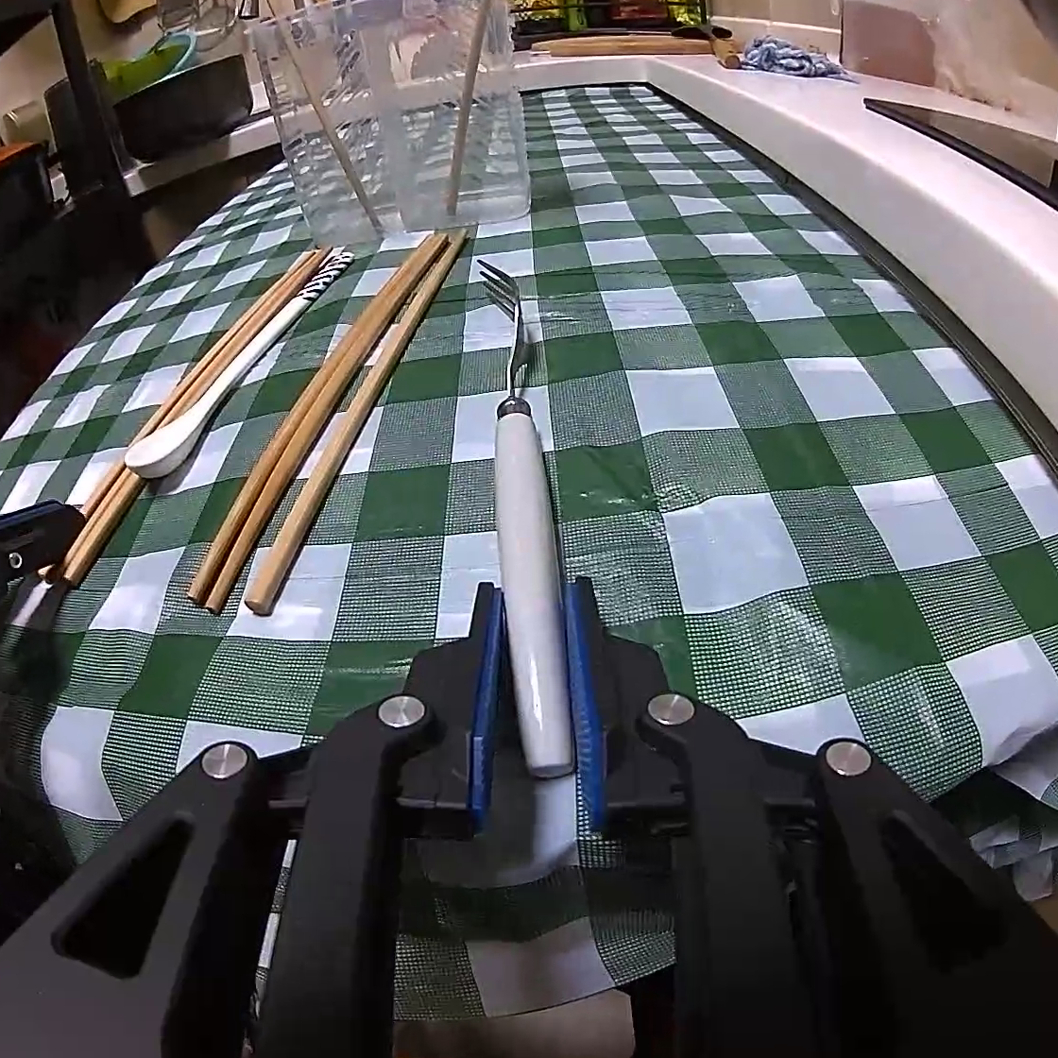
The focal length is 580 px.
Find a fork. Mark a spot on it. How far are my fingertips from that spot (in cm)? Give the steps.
Where the fingertips would meet: at (535, 620), depth ≈ 12.9 cm
Fork: at (528, 504), depth ≈ 14.3 cm
Forward = object depth − fingertip depth = 14.3 − 12.9 = 1.4 cm
Right of the fingertips ≈ -0.2 cm
Down from the fingertips ≈ -2.6 cm
Distance = √(forward² + right² + down²) = √(1.4² + (-0.2)² + (-2.6)²) = 3.0 cm
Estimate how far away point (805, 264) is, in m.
0.240
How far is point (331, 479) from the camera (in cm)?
17.2
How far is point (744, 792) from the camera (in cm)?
6.1
